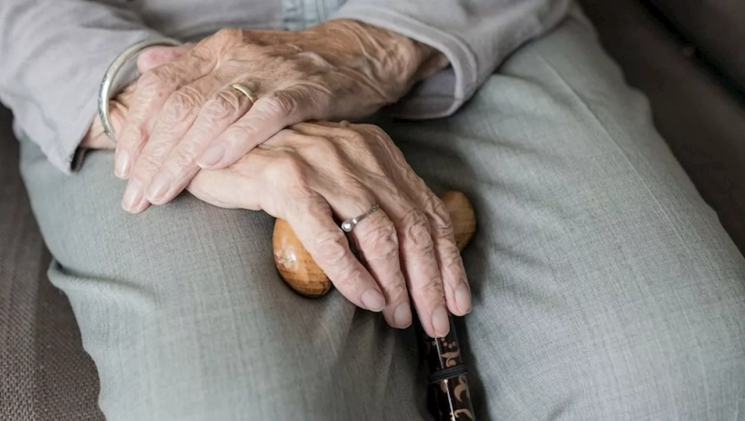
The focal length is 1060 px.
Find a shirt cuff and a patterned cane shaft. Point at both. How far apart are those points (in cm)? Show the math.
Shirt cuff: pixel (80, 107), depth ~ 66.7 cm
Patterned cane shaft: pixel (447, 379), depth ~ 63.2 cm
Gap across the image ~ 28.3 cm
Depth gap = 66.7 - 63.2 = 3.5 cm
Distance = sqrt(gap across the image**2 + depth gap**2) = sqrt(28.3**2 + 3.5**2) = 28.5 cm
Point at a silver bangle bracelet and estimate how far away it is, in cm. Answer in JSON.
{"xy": [112, 77], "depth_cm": 66.5}
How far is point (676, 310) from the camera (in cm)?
60.5
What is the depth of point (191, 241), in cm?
61.0
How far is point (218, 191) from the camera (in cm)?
62.1
